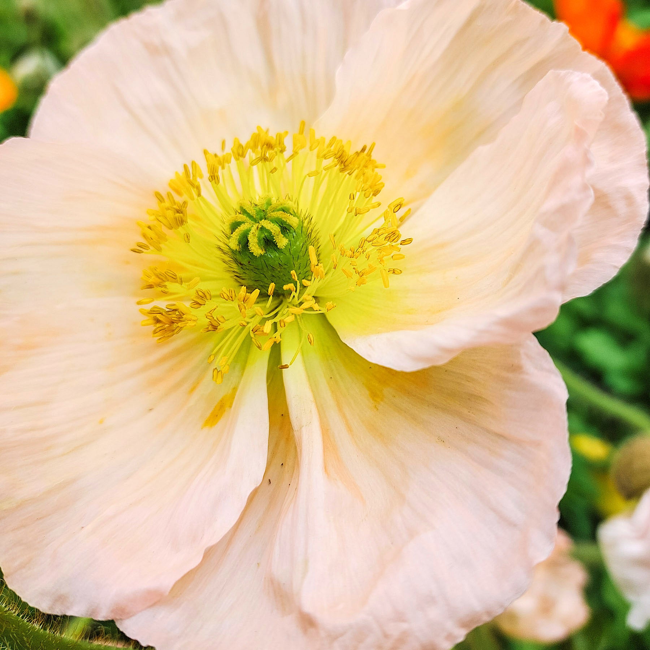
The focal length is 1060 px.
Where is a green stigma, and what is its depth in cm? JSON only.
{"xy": [269, 243], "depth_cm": 13.7}
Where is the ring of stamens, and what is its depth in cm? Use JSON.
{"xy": [266, 241], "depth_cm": 13.6}
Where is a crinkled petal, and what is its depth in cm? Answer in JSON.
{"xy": [487, 238], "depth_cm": 12.7}
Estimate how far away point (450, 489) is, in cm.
11.9
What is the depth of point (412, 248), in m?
0.14
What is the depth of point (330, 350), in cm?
13.5
